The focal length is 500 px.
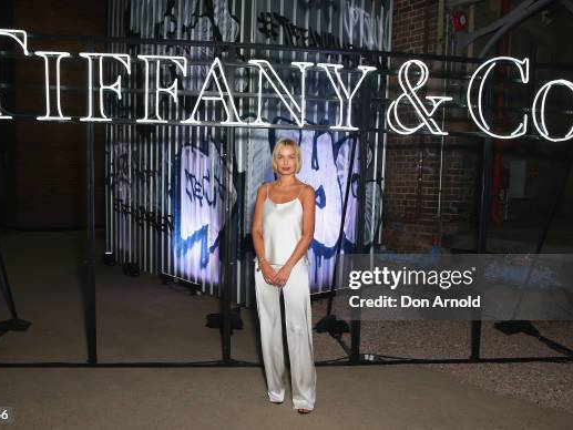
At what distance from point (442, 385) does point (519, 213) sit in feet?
20.2

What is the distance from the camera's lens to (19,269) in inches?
346

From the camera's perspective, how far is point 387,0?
7.86m

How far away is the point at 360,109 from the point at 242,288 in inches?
120

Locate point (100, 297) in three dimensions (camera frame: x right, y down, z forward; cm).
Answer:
(-263, 117, 701)

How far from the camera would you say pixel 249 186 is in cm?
633

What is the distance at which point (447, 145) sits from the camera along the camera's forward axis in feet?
24.6

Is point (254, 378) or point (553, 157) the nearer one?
point (254, 378)

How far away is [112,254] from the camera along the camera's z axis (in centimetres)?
932

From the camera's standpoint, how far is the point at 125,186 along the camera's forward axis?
9.13 m

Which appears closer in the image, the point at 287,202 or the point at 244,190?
the point at 287,202

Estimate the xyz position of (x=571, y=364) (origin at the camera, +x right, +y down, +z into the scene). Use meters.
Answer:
(2.77, 1.45, 4.93)

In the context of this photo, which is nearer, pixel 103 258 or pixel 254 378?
pixel 254 378

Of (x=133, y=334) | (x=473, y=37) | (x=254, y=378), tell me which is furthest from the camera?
(x=473, y=37)

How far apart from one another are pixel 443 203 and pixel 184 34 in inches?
182

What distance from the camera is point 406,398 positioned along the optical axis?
4043 millimetres

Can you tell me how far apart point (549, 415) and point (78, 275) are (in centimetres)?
726

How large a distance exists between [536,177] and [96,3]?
1209 cm

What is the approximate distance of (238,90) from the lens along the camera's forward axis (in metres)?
6.37

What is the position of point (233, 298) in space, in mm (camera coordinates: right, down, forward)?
(-713, 1120, 6676)

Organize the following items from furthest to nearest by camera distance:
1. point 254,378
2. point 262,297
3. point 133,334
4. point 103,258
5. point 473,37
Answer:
1. point 103,258
2. point 473,37
3. point 133,334
4. point 254,378
5. point 262,297

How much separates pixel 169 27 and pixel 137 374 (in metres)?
5.60

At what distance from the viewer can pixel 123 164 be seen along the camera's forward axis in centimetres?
920
